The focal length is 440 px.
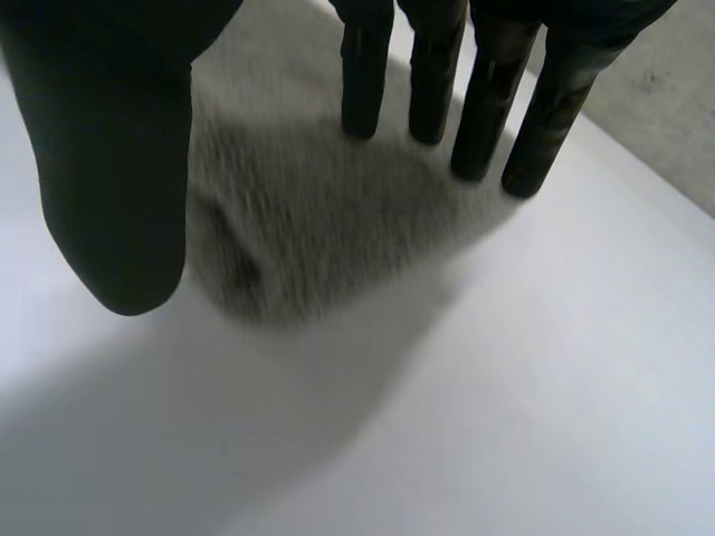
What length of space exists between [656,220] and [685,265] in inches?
2.29

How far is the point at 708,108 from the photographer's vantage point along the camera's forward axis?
0.522 metres

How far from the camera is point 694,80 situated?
521 millimetres

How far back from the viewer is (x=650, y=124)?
561 mm

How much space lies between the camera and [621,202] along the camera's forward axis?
480 millimetres

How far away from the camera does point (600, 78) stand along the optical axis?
0.576m

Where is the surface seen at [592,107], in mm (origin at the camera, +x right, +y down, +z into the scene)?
(324, -213, 592)

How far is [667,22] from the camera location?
0.518 m

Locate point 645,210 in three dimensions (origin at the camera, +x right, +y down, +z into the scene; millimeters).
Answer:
(330, -61, 493)

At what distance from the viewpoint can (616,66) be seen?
562 millimetres

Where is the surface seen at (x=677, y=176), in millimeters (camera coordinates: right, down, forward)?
(418, -113, 562)

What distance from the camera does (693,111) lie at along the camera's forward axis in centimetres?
53.1

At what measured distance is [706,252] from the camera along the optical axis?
49.3cm

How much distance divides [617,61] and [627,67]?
0.014 metres
